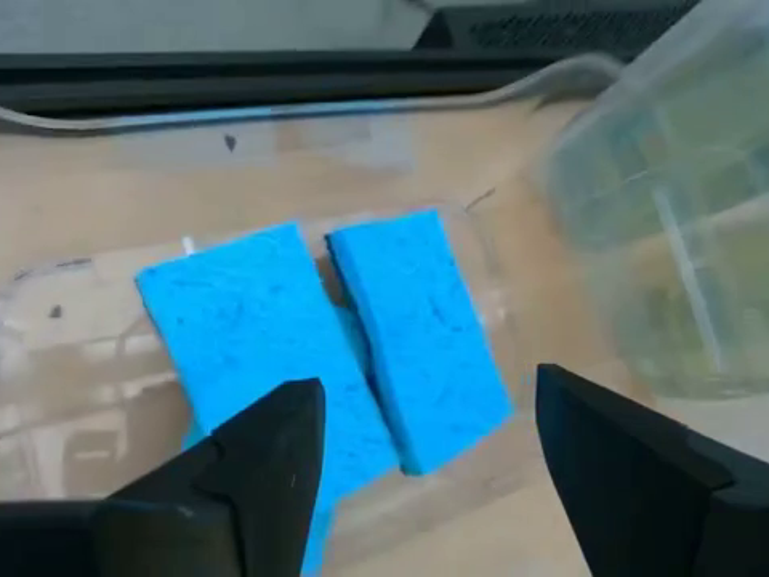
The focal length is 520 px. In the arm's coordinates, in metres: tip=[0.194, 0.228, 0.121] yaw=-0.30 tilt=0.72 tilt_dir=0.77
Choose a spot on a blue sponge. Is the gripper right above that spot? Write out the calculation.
Blue sponge: pixel (446, 406)
Going straight down, the gripper lands at: (291, 410)
Error right in the image ≈ 0.058 m
Error up in the image ≈ 0.001 m
Image right, in the arm's axes = (cos(yaw), sin(yaw)) = (cos(-0.30), sin(-0.30)) = (0.955, -0.296)
Image up, in the arm's axes = (-sin(yaw), cos(yaw)) = (0.296, 0.955)
Move = error right × image right + error up × image up = 0.058 × (0.955, -0.296) + 0.001 × (0.296, 0.955) = (0.056, -0.016) m
Goal = tip + move = (0.194, 0.228) + (0.056, -0.016) = (0.250, 0.212) m
Distance to move = √(0.056² + (-0.016)²) = 0.058 m
Lined up (within 0.02 m)? 0.058 ≥ 0.02, so no
